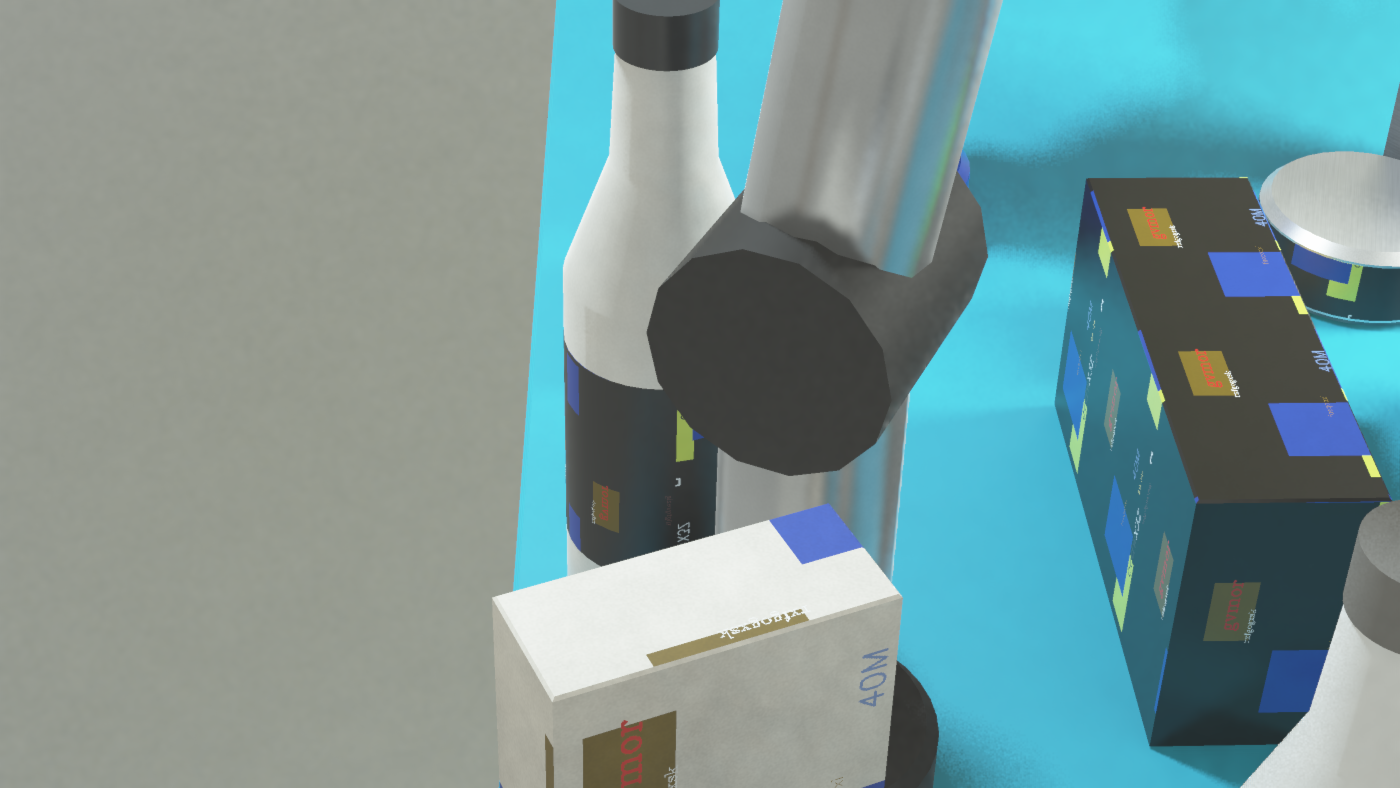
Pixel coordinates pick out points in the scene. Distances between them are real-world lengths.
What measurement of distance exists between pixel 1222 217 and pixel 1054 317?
137mm

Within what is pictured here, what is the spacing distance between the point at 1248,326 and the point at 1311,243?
184 millimetres

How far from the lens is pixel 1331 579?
70.3cm

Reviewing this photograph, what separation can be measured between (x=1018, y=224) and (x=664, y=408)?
0.333 metres

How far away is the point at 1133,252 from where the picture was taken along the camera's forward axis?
0.789 metres

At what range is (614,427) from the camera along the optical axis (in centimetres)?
70.9

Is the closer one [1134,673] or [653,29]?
[653,29]

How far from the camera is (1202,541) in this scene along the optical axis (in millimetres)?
691

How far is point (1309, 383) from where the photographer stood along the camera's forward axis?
0.730 metres

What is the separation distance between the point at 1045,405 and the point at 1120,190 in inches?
4.04

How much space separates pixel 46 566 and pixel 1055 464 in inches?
59.29

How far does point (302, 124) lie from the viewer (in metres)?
2.825

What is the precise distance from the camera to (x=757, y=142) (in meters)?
0.576

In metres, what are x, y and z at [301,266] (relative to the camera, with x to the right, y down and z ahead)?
(-0.439, -0.141, 2.577)

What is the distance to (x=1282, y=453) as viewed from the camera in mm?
701

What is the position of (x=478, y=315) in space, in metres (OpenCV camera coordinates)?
(-0.238, -0.084, 2.509)

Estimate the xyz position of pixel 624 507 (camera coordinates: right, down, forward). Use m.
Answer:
(-0.023, 0.035, 0.726)

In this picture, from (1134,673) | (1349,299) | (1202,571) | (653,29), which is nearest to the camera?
(653,29)

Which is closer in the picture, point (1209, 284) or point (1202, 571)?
point (1202, 571)

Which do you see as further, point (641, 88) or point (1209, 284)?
point (1209, 284)

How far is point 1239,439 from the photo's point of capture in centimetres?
70.6

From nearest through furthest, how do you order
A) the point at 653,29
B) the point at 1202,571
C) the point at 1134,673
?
the point at 653,29
the point at 1202,571
the point at 1134,673

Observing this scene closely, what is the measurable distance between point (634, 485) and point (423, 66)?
2.294m
